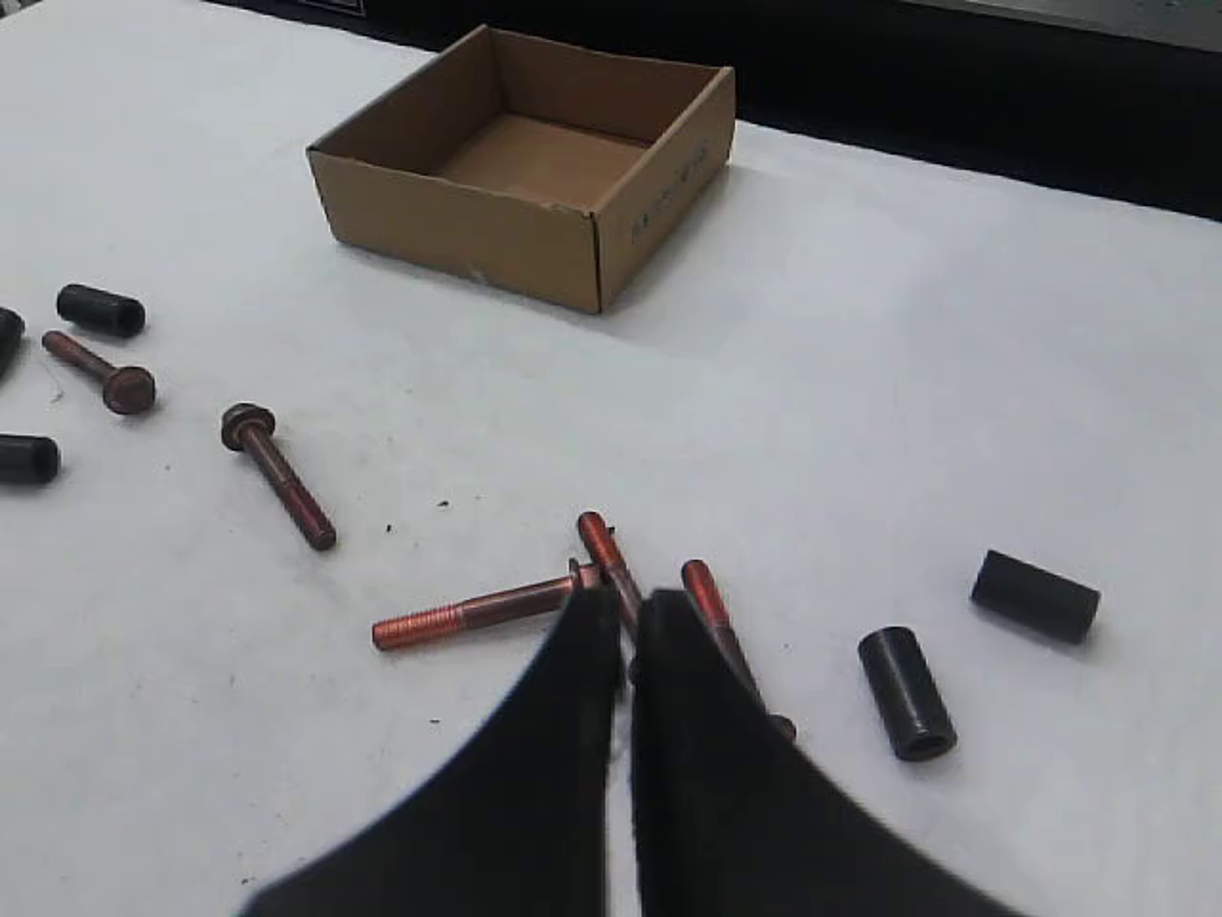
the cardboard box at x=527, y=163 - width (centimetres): 17.7
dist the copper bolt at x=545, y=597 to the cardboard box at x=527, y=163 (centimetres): 28.7
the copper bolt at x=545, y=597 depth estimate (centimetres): 30.1
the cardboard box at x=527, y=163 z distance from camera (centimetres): 51.0
